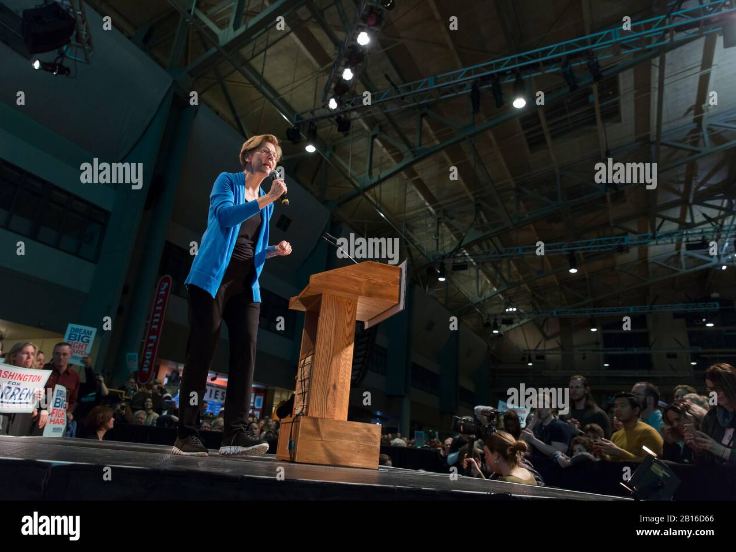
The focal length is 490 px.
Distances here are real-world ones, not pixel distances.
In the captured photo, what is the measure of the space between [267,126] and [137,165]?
435 cm

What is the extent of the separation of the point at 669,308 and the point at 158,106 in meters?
22.0

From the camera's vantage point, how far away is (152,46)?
11067mm

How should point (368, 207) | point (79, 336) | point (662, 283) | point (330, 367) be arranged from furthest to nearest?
point (662, 283) > point (368, 207) > point (79, 336) > point (330, 367)

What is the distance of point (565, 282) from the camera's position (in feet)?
82.3

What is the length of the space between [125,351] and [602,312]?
2068 centimetres

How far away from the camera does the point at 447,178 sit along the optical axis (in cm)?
1579

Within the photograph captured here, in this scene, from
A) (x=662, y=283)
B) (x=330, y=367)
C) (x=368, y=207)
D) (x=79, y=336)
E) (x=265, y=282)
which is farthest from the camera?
(x=662, y=283)

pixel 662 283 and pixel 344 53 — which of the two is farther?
pixel 662 283

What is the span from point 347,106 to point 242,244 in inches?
359

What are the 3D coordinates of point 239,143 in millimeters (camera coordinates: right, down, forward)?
(-3137, -3243, 11873)

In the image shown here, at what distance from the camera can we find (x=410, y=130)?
1400 cm

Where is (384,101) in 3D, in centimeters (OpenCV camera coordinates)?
(36, -376, 1044)

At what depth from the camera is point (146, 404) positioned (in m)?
7.66

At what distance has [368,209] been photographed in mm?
17578

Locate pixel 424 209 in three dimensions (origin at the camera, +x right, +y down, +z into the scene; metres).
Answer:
(2.05, -2.41, 17.55)

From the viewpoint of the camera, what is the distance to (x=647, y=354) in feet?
91.3

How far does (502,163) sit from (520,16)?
17.4ft

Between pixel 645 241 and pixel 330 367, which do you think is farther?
pixel 645 241

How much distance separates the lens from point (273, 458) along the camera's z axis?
7.95 feet

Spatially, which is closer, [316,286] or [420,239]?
[316,286]

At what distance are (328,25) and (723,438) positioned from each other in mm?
10118

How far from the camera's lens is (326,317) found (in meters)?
2.58
